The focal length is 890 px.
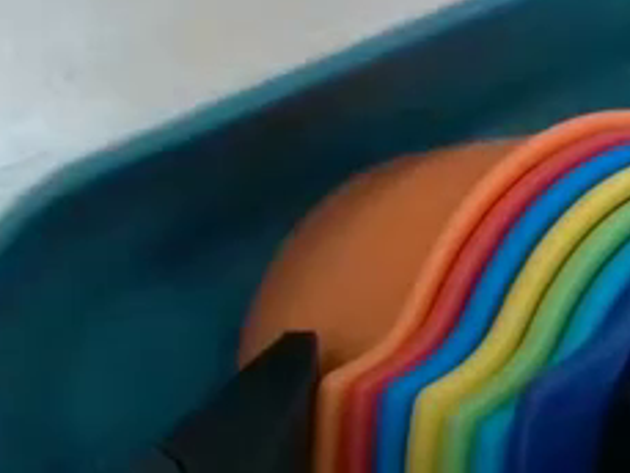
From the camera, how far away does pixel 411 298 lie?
97 mm

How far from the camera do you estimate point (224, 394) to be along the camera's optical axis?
0.086m

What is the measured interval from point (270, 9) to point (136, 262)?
75 mm

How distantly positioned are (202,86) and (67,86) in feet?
0.093

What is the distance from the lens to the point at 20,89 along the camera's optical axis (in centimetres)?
18.3

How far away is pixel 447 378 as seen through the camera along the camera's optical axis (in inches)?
3.50

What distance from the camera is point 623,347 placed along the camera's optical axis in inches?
3.55

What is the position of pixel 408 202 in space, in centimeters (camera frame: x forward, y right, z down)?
(11.0, 1.2, -0.4)

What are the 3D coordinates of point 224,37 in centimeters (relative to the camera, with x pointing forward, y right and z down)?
(19.9, -2.0, -4.4)

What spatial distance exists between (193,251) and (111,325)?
2.0cm

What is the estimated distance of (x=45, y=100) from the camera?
0.185 meters

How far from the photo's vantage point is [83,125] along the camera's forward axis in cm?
18.7

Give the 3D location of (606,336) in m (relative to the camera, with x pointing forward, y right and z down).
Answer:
(0.090, 0.030, 0.010)

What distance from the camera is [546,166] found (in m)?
0.101

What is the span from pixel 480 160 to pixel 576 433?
3.5 cm

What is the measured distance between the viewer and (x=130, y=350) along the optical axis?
164 millimetres
